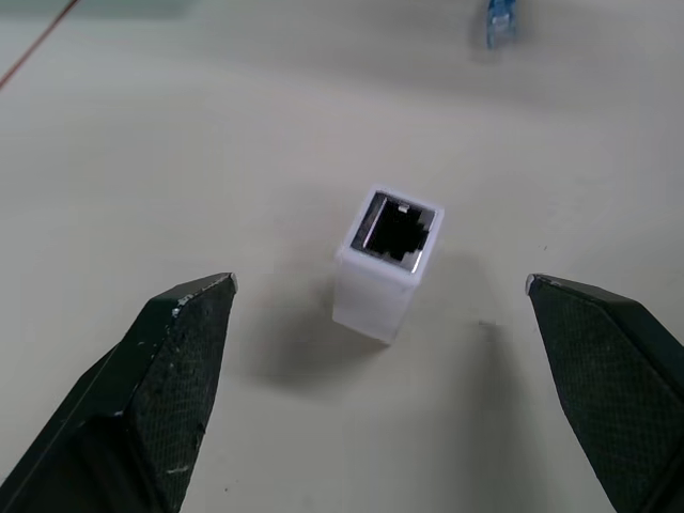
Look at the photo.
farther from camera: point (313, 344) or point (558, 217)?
The more distant is point (558, 217).

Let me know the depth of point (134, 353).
62 millimeters or so.

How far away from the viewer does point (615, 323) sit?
Looks like 69 millimeters.

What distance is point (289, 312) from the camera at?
Roughly 110 millimeters from the viewpoint.

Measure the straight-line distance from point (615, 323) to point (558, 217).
My estimate is 66 millimeters.

